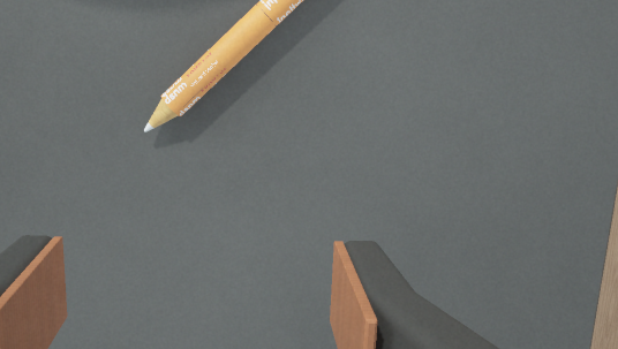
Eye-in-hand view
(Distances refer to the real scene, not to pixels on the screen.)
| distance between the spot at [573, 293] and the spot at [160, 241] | 171 mm. |
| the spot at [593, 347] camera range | 1205 mm. |
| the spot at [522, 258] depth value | 235 mm. |
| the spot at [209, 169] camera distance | 213 mm. |
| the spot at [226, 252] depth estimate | 222 mm. |
